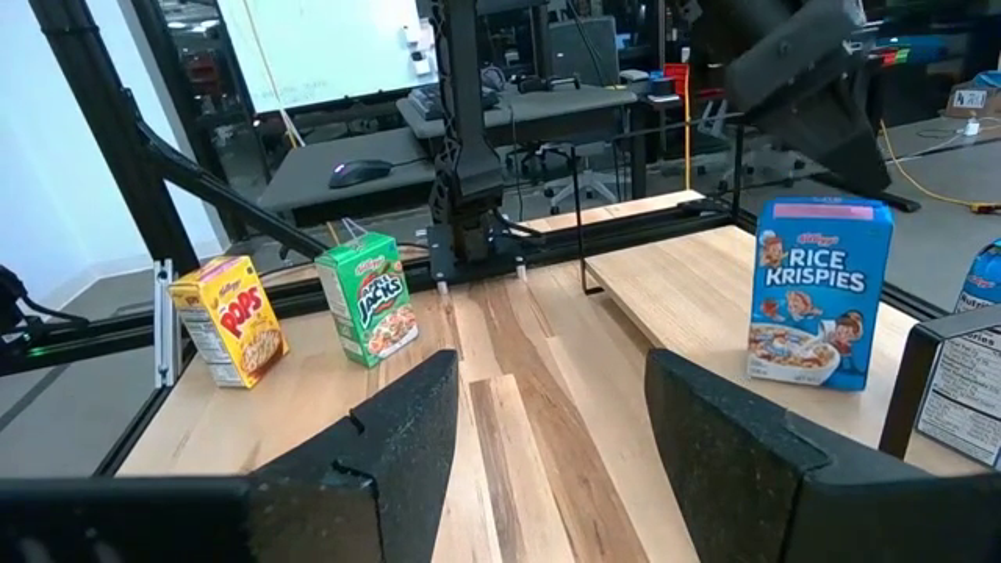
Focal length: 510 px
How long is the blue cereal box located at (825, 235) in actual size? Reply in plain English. Maybe 13.2 cm.
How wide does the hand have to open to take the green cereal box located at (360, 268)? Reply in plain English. I'd estimate 7.8 cm.
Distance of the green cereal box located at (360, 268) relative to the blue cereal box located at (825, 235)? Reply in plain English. Just about 38.1 cm.
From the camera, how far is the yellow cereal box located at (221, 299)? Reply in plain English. The yellow cereal box located at (221, 299) sits about 49.9 cm away.
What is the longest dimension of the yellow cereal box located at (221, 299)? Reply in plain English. Around 13.1 cm, longest side.
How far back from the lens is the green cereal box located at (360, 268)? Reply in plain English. It's roughly 48.4 cm from the lens.
